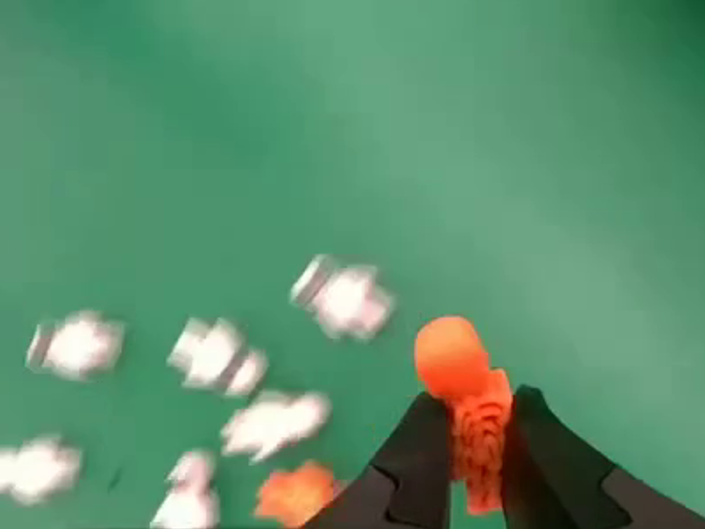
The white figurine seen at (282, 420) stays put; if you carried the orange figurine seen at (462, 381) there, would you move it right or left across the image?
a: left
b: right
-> a
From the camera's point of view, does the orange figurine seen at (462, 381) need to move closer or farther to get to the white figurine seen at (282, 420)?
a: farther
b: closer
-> a
